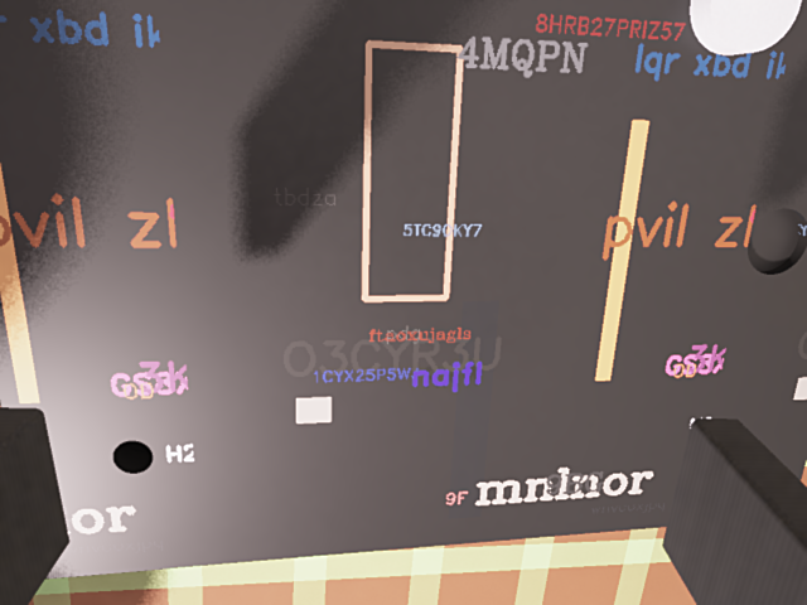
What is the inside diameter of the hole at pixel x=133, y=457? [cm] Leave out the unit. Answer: 0.9
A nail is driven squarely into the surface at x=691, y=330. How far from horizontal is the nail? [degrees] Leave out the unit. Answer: 90
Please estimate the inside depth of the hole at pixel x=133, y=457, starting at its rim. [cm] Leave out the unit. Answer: 1.0
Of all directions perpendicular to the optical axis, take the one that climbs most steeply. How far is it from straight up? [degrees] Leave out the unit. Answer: 70
